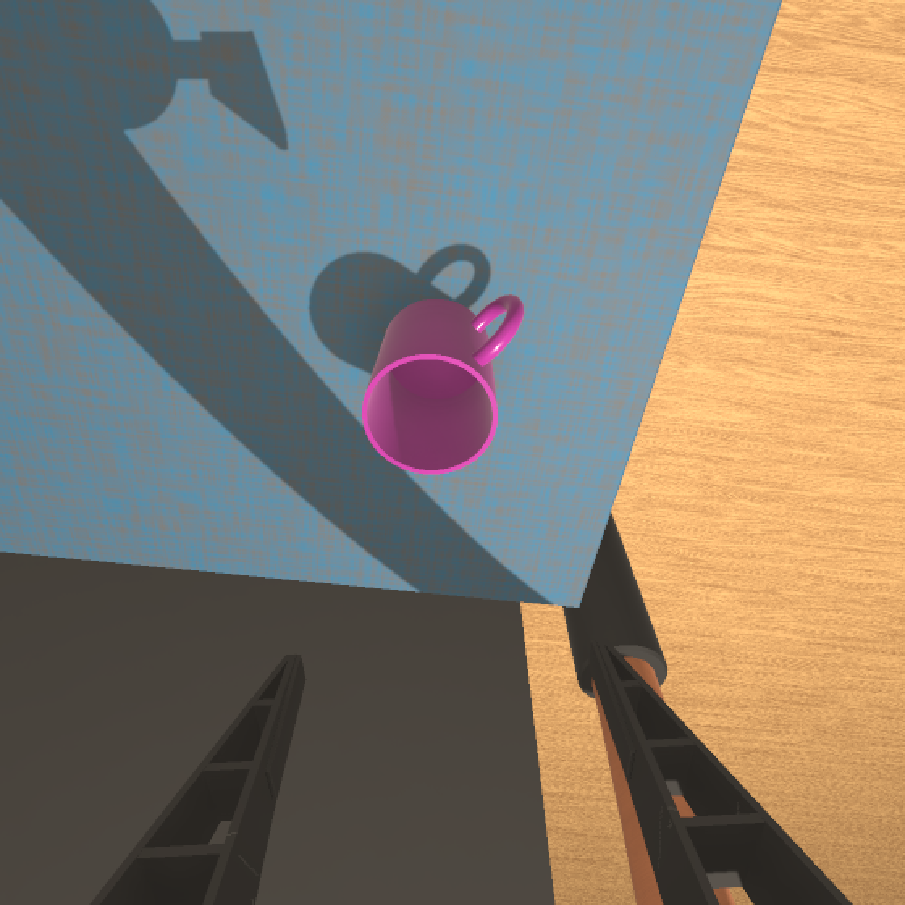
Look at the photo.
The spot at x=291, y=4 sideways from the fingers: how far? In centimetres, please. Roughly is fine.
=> left: 8 cm
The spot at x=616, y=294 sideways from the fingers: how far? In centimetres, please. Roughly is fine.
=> right: 12 cm
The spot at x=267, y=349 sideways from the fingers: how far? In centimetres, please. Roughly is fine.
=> left: 12 cm
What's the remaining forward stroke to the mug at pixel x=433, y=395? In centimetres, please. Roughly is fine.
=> about 29 cm
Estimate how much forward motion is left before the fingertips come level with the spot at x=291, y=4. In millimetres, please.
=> about 279 mm
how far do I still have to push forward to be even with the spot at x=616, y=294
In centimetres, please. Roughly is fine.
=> about 28 cm
